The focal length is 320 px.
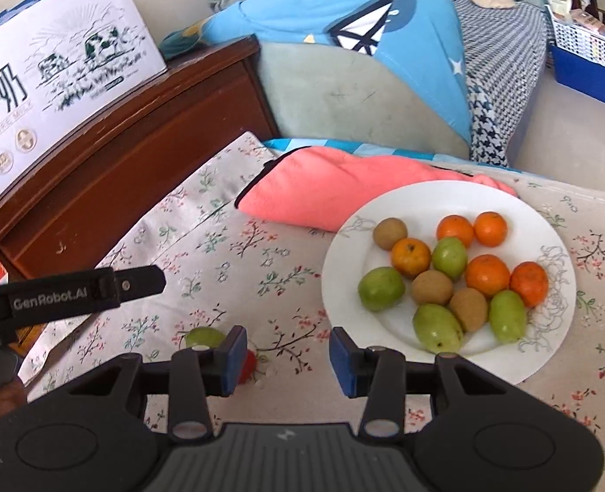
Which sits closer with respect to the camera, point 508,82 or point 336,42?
point 336,42

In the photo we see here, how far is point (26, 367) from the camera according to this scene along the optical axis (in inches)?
10.98

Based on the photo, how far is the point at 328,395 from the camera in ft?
0.662

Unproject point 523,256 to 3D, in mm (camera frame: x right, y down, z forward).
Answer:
(181, 7, 222)

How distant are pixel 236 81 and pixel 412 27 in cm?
27.7

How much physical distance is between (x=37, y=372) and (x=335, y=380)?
35.4 cm

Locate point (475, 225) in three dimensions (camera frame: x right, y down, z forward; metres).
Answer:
(0.141, -0.018, 0.239)

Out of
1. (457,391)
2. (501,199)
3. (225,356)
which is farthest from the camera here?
(501,199)

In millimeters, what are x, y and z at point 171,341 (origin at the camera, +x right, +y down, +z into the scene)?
(-120, 87, 274)

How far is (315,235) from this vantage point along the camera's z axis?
0.324 metres

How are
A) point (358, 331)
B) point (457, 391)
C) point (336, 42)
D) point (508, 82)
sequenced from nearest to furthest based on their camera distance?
point (457, 391)
point (358, 331)
point (336, 42)
point (508, 82)

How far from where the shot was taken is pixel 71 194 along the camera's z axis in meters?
0.320

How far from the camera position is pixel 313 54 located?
15.39 inches

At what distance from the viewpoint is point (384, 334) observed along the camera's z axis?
0.701ft

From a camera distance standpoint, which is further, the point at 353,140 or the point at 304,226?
the point at 353,140

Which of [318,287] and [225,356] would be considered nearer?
[225,356]

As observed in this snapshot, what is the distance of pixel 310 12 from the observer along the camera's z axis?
340mm

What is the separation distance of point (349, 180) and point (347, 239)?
0.077 meters

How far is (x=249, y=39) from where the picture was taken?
1.389 feet

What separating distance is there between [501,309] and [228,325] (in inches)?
8.42

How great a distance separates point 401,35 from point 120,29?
37.0cm

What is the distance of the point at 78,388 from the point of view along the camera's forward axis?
6.1cm

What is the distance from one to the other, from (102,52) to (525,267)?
52.7cm
